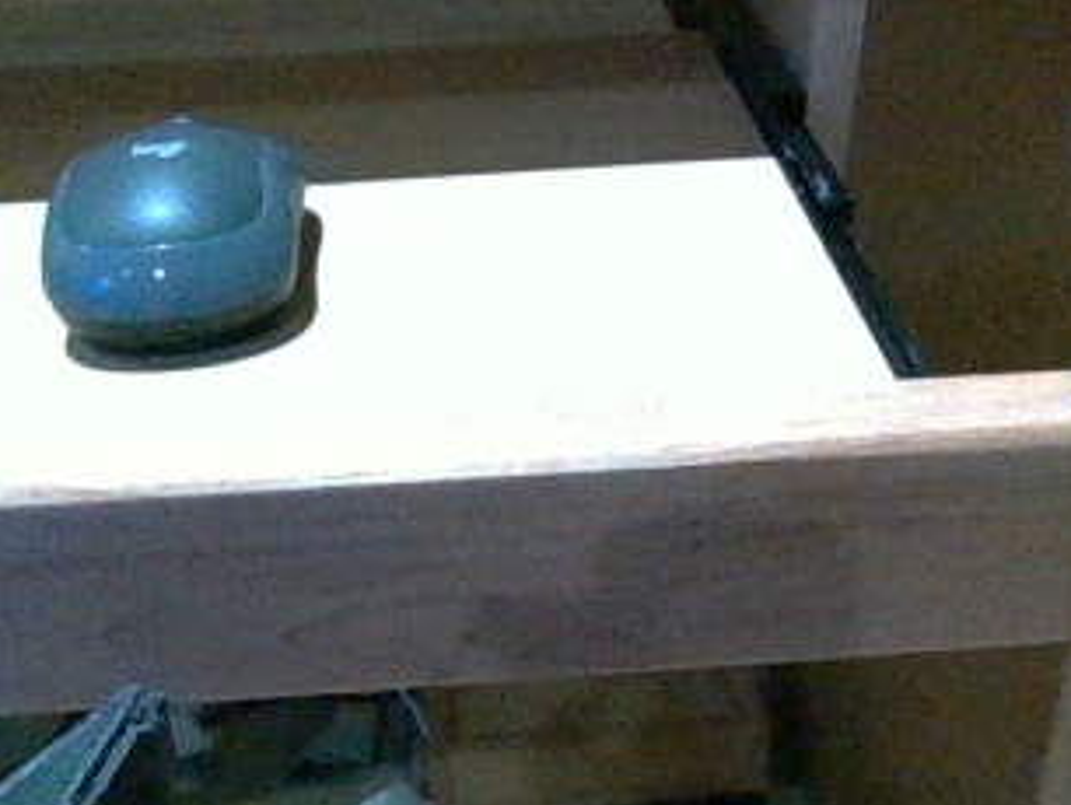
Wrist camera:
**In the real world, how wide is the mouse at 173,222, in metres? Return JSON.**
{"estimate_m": 0.055}

